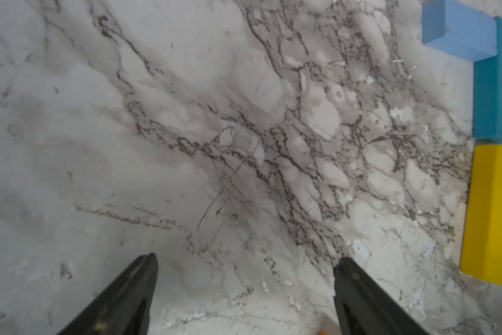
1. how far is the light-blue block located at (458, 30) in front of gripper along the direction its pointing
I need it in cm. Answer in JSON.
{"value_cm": 11.0}
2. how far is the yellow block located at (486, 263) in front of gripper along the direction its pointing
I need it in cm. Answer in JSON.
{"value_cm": 4.1}
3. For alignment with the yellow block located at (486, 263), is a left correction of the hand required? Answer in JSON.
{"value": false}
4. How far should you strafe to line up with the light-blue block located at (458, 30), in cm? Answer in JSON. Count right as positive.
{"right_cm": 15.0}
